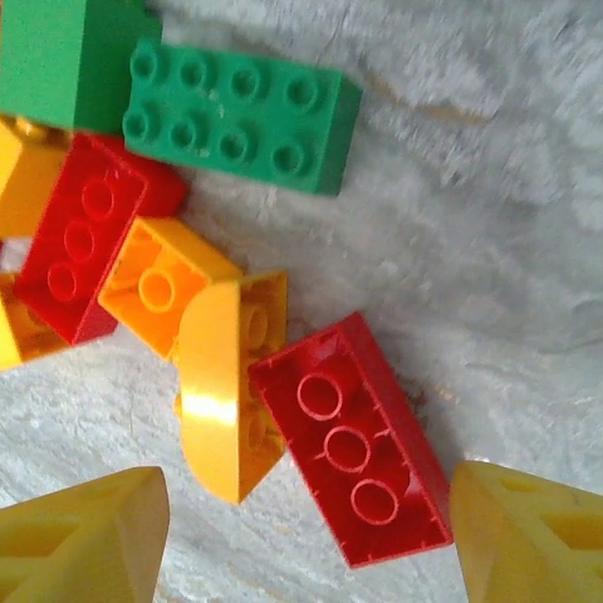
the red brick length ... 6 cm
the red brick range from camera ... 14 cm
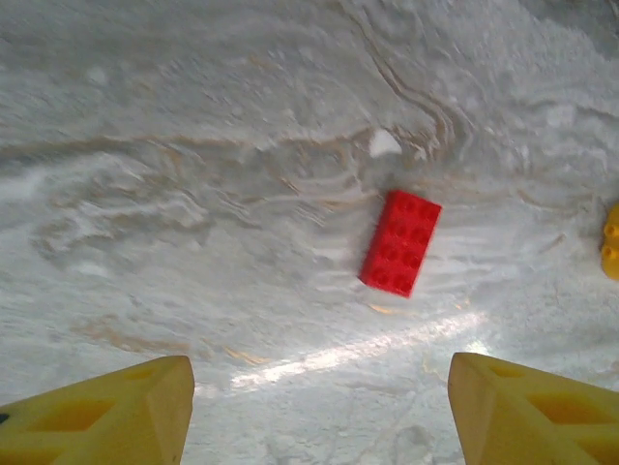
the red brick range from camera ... 24 cm
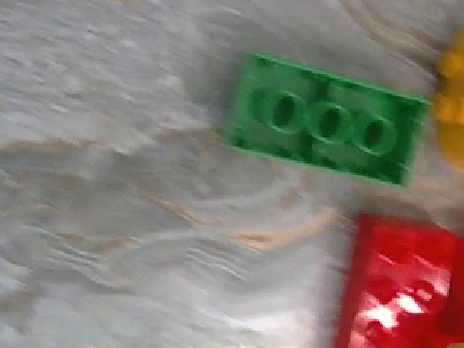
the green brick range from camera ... 20 cm
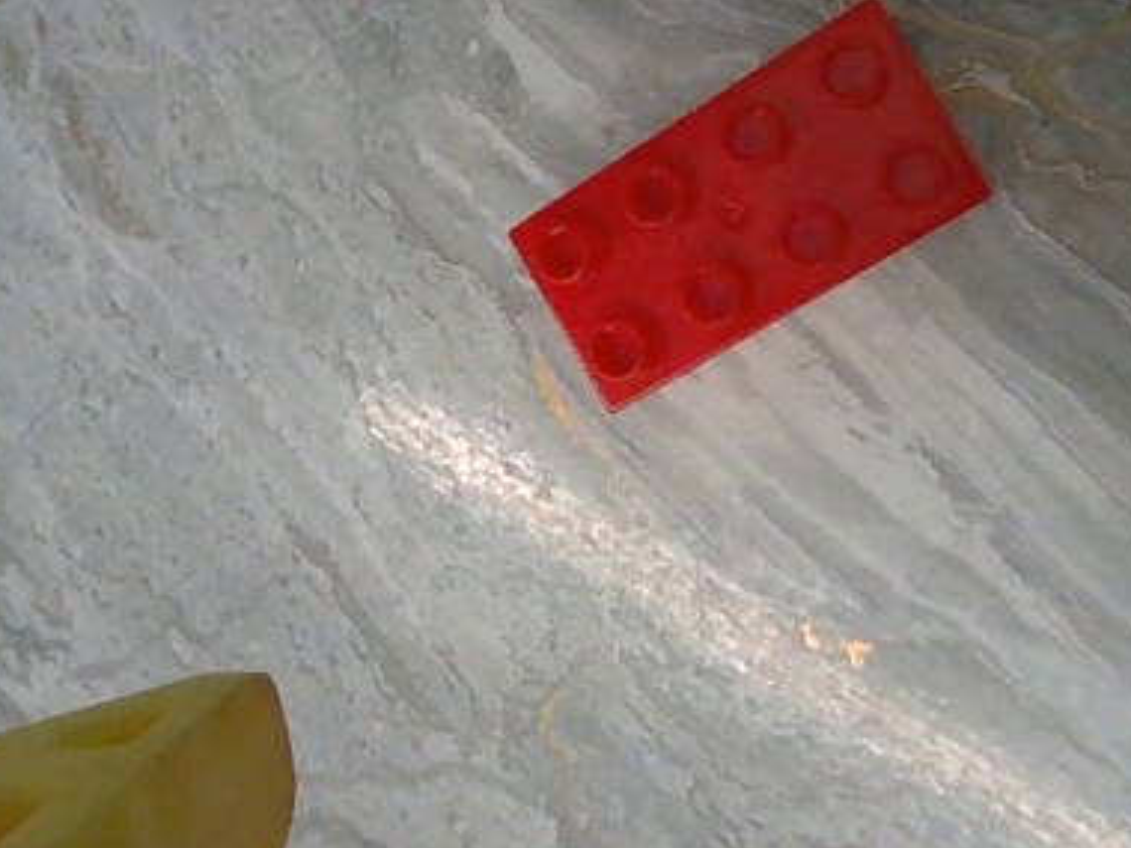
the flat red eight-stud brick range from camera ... 16 cm
